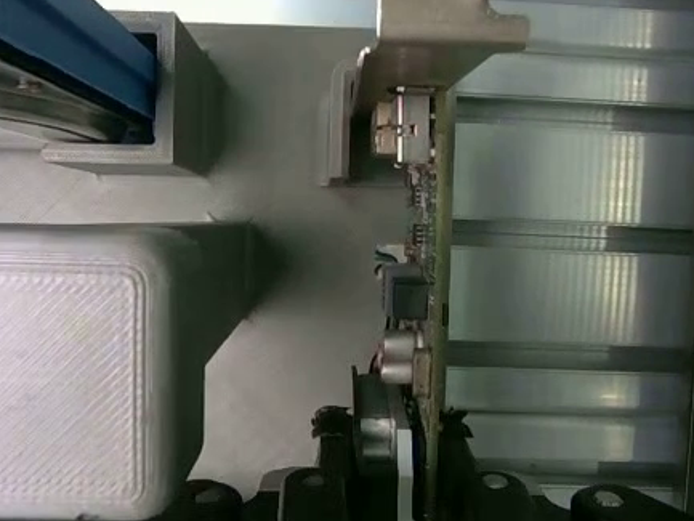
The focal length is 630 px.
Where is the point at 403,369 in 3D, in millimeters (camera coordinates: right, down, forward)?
(12, 24, 139)

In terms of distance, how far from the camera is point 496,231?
205mm

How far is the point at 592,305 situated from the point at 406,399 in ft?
0.312

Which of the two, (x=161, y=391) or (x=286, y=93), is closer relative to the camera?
(x=161, y=391)

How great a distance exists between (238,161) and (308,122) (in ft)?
0.082

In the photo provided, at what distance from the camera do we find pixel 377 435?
5.19 inches

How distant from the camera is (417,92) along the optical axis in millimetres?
118

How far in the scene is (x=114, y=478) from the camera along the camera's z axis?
61 mm

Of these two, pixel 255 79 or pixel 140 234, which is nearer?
pixel 140 234

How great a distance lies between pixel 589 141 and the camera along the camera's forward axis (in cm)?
20.3

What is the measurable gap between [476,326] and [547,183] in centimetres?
5.2

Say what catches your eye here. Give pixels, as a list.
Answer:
- gpu (427, 255)

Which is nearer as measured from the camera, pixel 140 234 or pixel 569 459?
pixel 140 234

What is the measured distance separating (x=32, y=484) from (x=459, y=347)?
16.2 cm

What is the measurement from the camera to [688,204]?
204 millimetres

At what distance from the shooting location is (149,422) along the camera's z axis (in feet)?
0.202

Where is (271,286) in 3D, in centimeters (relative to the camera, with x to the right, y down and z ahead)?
(-2.4, 0.8, 19.9)

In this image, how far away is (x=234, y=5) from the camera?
0.198m
